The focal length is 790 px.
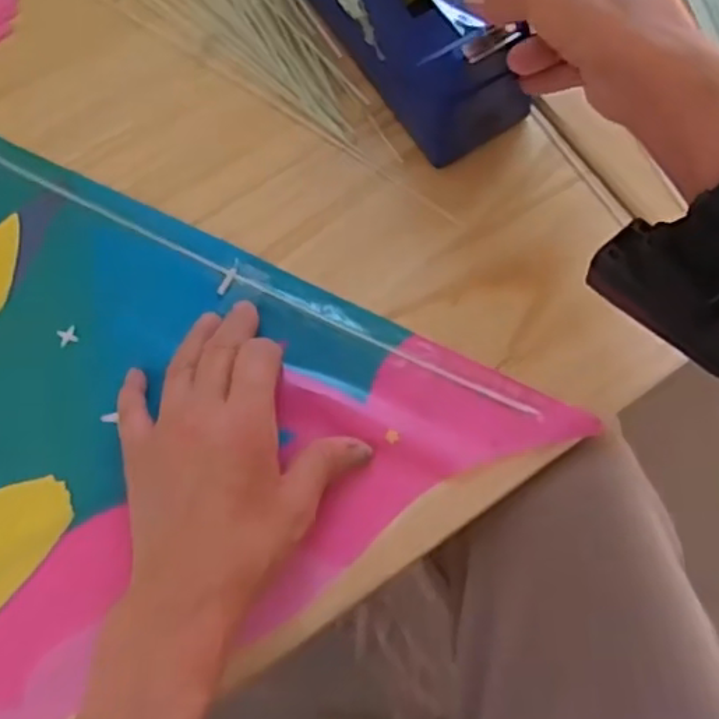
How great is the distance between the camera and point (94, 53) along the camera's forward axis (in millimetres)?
500

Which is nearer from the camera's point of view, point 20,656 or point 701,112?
point 701,112

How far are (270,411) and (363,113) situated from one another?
0.203 m

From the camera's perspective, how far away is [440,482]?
433 mm

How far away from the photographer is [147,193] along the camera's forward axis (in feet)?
1.577

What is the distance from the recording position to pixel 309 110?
479 mm

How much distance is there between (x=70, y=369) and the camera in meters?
0.460

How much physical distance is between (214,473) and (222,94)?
24.9 cm

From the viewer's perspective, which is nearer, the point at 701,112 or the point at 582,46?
the point at 701,112

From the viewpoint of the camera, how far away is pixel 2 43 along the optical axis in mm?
506

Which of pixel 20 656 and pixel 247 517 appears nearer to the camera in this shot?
pixel 247 517

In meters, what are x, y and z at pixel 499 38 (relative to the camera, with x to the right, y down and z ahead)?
(0.071, -0.164, 0.389)

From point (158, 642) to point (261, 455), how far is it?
90mm

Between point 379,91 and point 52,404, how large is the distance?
269mm

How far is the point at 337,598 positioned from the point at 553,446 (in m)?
0.140

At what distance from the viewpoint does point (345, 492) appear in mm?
434

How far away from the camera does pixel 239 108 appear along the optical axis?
1.591 feet

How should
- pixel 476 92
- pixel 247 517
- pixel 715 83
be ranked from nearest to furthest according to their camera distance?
pixel 715 83
pixel 247 517
pixel 476 92

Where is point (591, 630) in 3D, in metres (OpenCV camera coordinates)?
(0.119, 0.138, 0.421)

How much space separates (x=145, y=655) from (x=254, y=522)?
70mm

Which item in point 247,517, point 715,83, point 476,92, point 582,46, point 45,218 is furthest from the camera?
point 45,218

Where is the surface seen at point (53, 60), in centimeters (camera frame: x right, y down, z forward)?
(-20.0, -19.5, 50.1)

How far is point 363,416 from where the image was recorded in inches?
17.37
